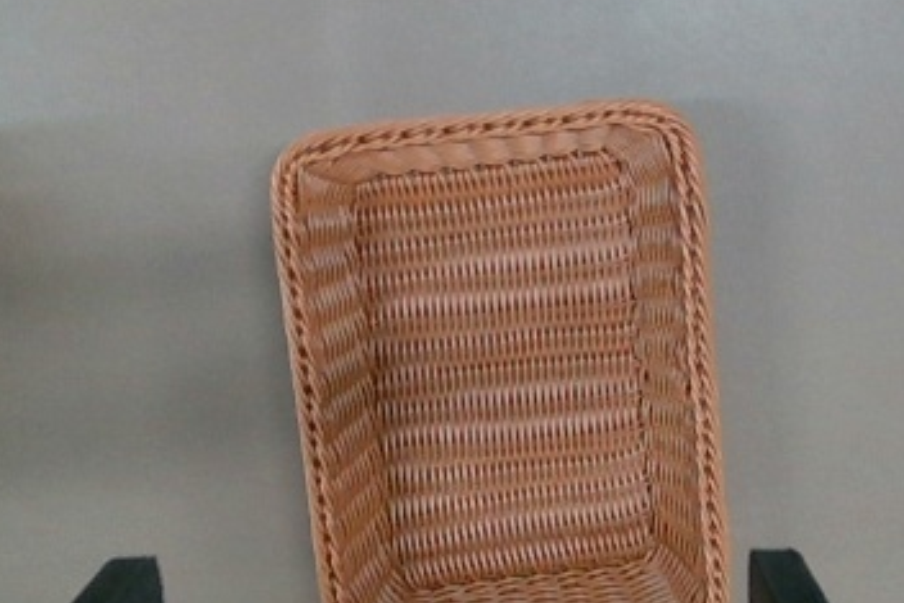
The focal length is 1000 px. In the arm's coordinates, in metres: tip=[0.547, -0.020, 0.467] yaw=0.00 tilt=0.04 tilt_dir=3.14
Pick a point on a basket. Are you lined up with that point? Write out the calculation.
Basket: at (494, 134)
Spot straight below the gripper: (525, 221)
Error right in the picture ≈ -0.017 m
Error up in the picture ≈ 0.055 m
Picture right, in the arm's axes = (cos(yaw), sin(yaw)) = (cos(0.00), sin(0.00)) = (1.000, 0.000)
Picture up, in the arm's axes = (-sin(yaw), cos(yaw)) = (0.000, 1.000)
Move = error right × picture right + error up × picture up = -0.017 × (1.000, 0.000) + 0.055 × (0.000, 1.000) = (-0.017, 0.055) m
Target = tip + move = (0.547, -0.020) + (-0.017, 0.055) = (0.530, 0.035) m
Length of the move = √((-0.017)² + 0.055²) = 0.058 m
Lined up (within 0.02 m)? 0.058 ≥ 0.02, so no
